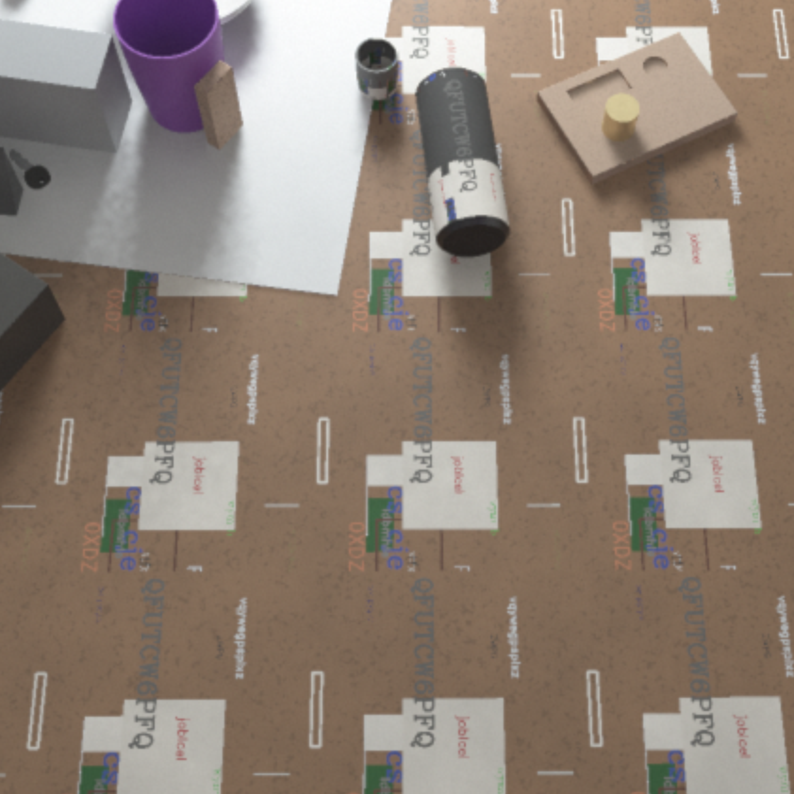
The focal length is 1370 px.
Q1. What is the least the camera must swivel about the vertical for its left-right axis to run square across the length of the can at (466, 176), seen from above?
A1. 5°.

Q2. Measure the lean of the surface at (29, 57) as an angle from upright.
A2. 90°.

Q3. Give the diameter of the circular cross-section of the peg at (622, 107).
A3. 1.0 inches.

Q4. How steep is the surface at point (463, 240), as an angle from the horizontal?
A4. 90°.

